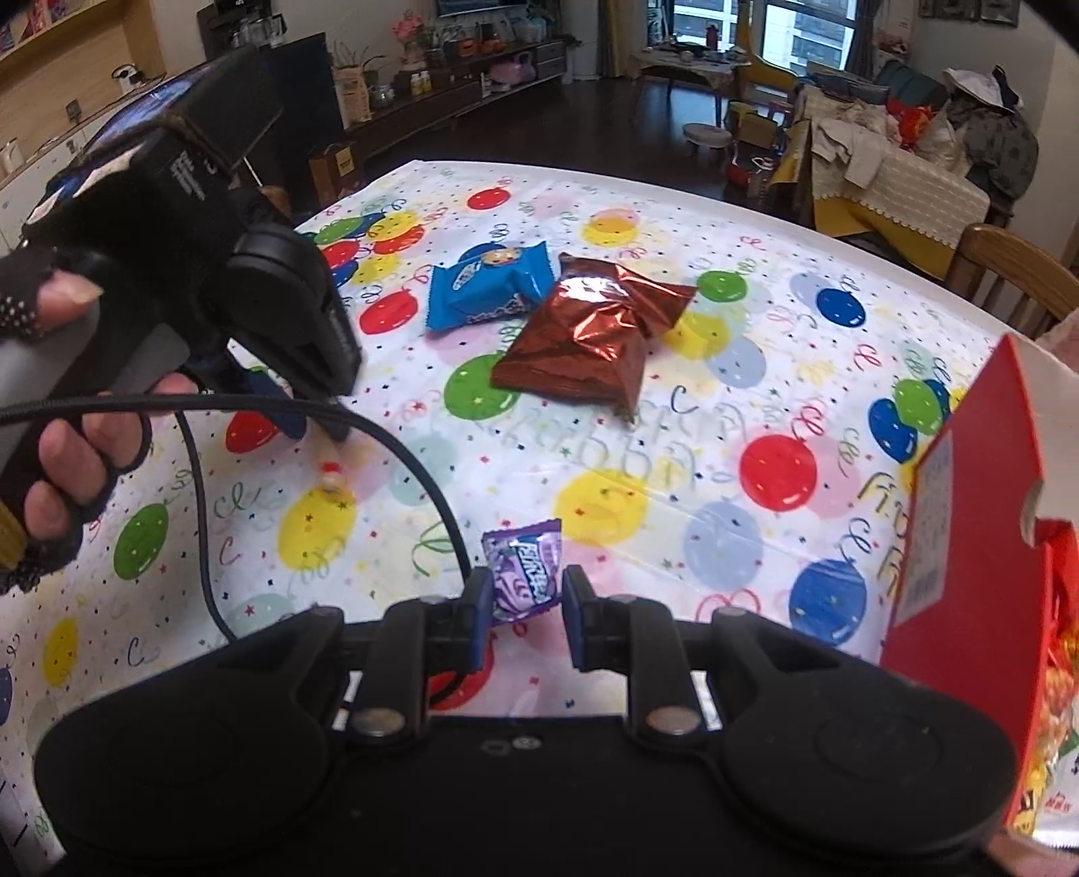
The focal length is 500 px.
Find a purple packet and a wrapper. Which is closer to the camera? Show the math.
Purple packet: pixel (522, 558), depth ≈ 13.8 cm
Wrapper: pixel (582, 348), depth ≈ 24.2 cm
Compare the depths: 13.8 < 24.2
Closer to the camera: purple packet
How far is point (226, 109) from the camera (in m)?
0.105
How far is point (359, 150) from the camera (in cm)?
200.8
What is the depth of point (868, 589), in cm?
19.0
